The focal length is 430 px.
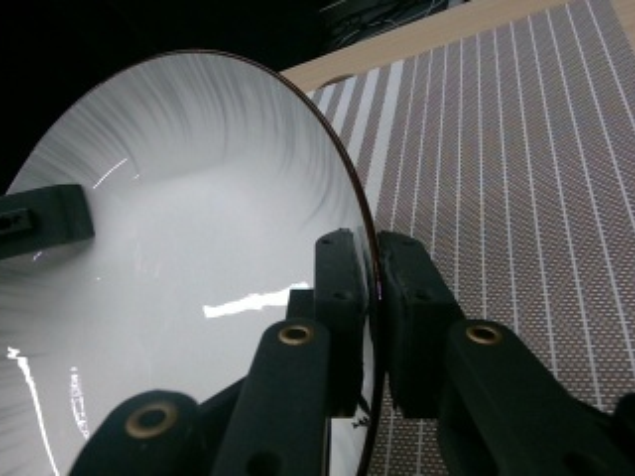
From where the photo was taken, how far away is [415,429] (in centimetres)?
17.3

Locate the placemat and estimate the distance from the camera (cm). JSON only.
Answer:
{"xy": [542, 169], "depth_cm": 22.9}

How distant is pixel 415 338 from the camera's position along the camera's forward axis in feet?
0.239

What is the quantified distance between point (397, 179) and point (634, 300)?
5.81 inches

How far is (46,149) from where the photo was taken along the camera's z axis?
0.581 ft

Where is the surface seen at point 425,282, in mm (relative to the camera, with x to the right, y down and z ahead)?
(20, 8, 79)

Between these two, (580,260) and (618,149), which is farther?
(618,149)

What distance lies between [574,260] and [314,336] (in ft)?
0.544

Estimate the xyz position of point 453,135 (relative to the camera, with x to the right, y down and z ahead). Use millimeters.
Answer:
(89, -67, 280)

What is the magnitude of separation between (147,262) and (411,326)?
13.5 centimetres

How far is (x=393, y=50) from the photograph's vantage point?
15.74 inches

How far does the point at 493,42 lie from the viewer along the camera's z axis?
0.330 m

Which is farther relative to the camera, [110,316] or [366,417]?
[110,316]

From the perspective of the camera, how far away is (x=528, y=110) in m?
0.263

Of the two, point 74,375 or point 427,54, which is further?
point 427,54

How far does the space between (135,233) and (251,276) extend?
0.063m

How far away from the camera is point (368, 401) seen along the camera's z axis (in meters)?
0.080

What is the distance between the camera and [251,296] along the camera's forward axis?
14.8 cm
